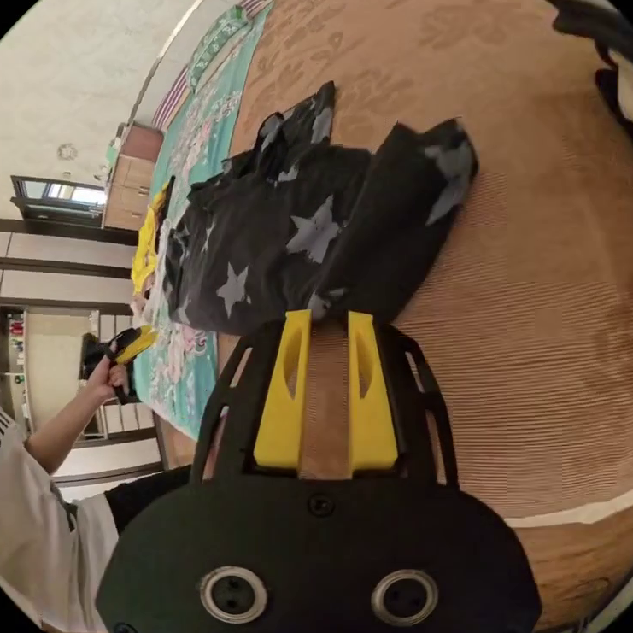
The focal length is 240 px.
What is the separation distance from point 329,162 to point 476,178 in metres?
0.161

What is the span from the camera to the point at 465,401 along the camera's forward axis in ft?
0.488

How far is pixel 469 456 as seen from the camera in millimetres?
140

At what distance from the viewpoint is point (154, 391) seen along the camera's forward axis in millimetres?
736

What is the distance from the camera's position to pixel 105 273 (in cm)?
255.1

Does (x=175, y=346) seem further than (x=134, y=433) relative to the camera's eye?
No

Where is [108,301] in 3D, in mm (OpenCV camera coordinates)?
(-2869, -212, 2585)

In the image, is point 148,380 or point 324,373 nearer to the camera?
point 324,373

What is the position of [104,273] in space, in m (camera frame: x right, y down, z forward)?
(-2.948, -0.592, 2.541)

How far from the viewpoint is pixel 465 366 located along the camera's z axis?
0.499 ft

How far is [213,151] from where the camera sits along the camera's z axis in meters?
0.527

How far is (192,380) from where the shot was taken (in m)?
0.451

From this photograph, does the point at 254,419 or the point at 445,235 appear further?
the point at 445,235

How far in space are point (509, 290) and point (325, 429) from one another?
0.204 meters

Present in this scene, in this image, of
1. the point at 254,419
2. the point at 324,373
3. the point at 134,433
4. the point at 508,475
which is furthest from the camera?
the point at 134,433

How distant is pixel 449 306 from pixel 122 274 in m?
3.889

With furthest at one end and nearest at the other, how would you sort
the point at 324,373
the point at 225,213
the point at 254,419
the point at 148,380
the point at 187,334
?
the point at 148,380 → the point at 187,334 → the point at 225,213 → the point at 324,373 → the point at 254,419

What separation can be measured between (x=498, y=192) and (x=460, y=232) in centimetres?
4.6

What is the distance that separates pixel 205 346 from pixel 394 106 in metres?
0.455

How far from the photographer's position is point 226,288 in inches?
12.56

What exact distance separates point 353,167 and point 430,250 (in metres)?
0.133

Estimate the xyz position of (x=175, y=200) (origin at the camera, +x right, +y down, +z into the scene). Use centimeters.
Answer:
(-49.9, -41.0, 70.8)

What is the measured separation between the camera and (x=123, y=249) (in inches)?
107.70
